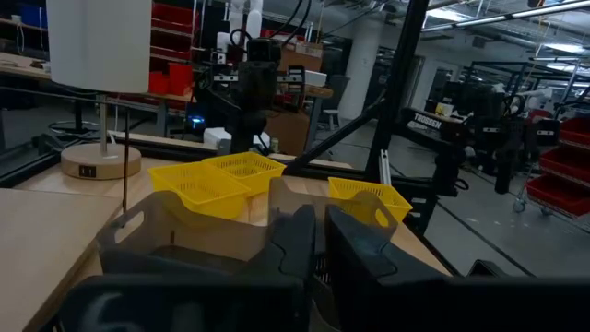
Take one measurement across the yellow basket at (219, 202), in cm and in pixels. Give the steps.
Real span ≈ 16.9 cm
Opposite edges: (162, 166), (242, 211)
Span in the image = √((242 − 162)² + (211 − 166)²) = 92 px
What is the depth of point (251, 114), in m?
0.712
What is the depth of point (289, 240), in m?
0.075
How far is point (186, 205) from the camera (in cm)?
45.2
